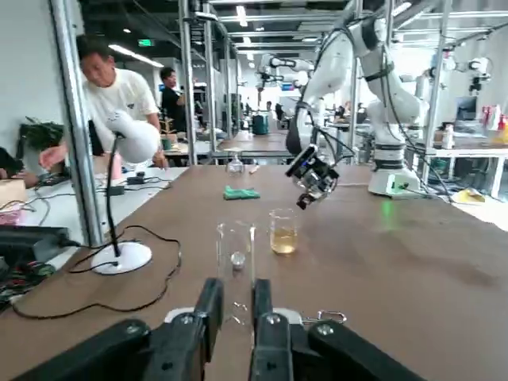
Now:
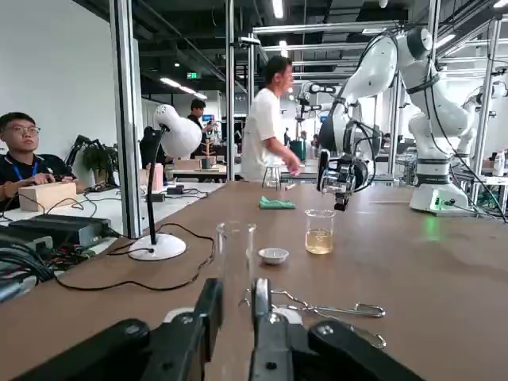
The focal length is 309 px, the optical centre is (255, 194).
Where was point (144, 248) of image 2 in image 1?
[108, 261]
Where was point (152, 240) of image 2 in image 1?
[115, 252]
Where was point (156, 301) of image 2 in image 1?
hidden
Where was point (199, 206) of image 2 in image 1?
[162, 200]
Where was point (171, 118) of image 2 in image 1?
[125, 124]
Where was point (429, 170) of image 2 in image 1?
[385, 155]
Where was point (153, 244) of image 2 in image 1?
[117, 256]
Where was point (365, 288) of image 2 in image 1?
[328, 291]
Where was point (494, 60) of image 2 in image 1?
[445, 36]
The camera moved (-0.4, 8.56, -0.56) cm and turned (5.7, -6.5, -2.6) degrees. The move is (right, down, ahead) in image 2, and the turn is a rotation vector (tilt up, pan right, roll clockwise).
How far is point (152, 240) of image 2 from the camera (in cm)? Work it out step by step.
Same point in image 1: (115, 252)
Lens distortion: small
Corrected for the turn = (115, 252) rotated by (-5.7, 6.5, 2.6) degrees = (150, 276)
Disparity in y = 276 - 240 = 36 px
Pixels from centre = 276 - 194 = 82 px
Depth = (focal length * move down - pixels from centre * move ahead) / disparity = (309 * 8.56 - 82 * (-0.56)) / 36 = (2645.04 - (-45.92)) / 36 = 2690.96 / 36 = 74.7 cm
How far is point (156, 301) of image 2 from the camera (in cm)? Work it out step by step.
Same point in image 1: hidden, so can't triangulate
Depth ~ 53.2 cm
